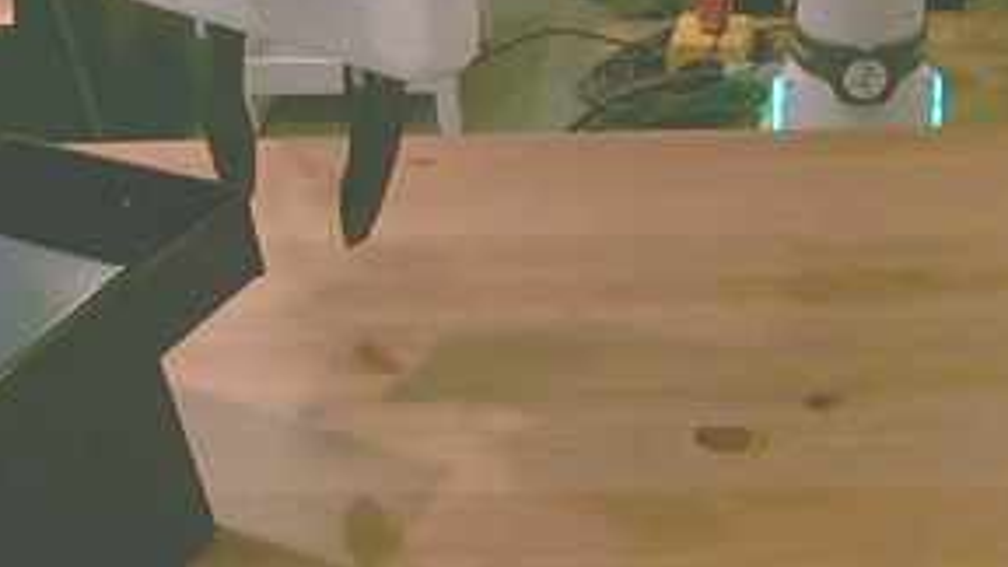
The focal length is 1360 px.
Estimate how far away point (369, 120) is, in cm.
62.4
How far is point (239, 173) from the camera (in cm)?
70.1
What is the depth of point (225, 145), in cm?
68.6
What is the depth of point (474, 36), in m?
0.60
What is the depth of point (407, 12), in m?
0.58
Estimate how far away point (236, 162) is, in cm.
69.6
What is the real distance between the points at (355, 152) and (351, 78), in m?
0.04
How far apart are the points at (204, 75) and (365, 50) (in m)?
0.12
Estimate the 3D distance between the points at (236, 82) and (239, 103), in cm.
1.2
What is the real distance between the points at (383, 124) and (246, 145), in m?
0.11
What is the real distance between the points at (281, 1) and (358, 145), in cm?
7.3
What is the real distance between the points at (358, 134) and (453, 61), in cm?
6.6
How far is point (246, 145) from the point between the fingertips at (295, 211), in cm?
4.7
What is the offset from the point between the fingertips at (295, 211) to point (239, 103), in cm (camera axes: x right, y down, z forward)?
-2.8, -5.5, 0.1
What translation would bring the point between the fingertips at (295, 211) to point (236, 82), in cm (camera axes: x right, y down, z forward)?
-2.8, -6.5, -0.6
